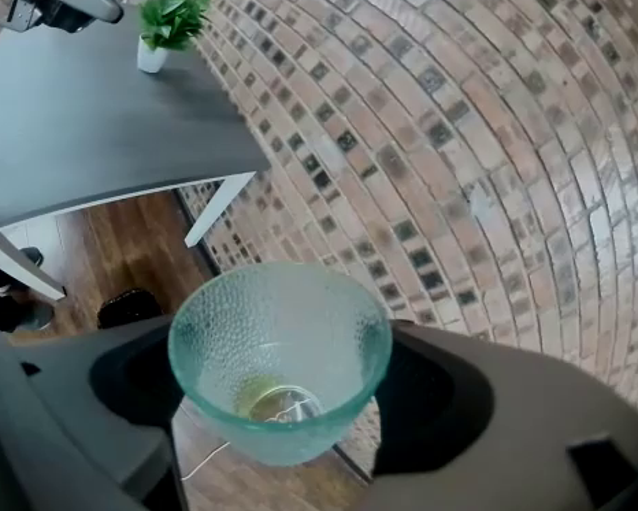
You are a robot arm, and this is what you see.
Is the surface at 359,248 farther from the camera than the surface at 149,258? no
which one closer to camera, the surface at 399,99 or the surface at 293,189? the surface at 399,99
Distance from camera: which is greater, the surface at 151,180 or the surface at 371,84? the surface at 371,84
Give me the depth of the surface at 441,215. 441 mm
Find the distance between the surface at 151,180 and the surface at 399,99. 556 mm
